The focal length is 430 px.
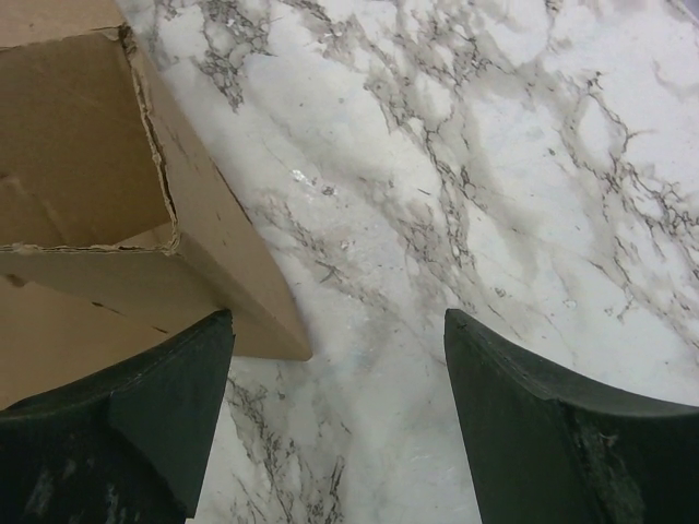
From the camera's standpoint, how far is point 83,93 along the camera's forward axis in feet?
0.38

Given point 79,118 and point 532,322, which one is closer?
point 79,118

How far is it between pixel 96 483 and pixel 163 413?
0.97 inches

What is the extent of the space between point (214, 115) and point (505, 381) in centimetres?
31.1

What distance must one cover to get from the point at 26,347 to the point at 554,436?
0.33 meters

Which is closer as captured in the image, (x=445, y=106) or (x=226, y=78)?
(x=445, y=106)

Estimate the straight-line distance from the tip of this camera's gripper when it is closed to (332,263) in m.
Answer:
0.13

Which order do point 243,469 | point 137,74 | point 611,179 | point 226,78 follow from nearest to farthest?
point 137,74
point 243,469
point 611,179
point 226,78

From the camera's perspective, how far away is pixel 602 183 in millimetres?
273

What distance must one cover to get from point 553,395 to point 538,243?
0.21 meters

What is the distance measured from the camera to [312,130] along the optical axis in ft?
1.03

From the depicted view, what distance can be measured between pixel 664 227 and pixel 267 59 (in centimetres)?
30.6

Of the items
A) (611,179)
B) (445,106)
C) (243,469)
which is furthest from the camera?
(445,106)

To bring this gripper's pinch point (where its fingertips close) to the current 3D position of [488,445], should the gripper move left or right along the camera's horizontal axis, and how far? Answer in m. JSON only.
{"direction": "right", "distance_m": 0.038}

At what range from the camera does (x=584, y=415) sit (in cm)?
6.0

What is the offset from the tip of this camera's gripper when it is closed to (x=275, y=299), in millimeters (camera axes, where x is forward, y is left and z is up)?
(59, 32, 3)

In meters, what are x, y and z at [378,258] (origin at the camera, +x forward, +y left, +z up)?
(0.277, -0.016, 0.004)

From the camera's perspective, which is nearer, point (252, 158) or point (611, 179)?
point (611, 179)

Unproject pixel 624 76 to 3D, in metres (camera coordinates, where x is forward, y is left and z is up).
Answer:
(0.295, -0.189, 0.131)

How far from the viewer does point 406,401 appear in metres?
0.25

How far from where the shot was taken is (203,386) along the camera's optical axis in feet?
0.39

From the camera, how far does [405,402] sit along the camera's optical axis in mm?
248

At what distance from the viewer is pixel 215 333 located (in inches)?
5.16

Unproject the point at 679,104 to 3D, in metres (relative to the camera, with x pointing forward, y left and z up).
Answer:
(0.284, -0.219, 0.108)

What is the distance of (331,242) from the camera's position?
28.4cm

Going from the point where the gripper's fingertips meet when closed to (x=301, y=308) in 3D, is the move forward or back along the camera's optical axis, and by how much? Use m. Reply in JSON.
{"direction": "forward", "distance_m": 0.124}

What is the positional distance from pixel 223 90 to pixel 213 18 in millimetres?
78
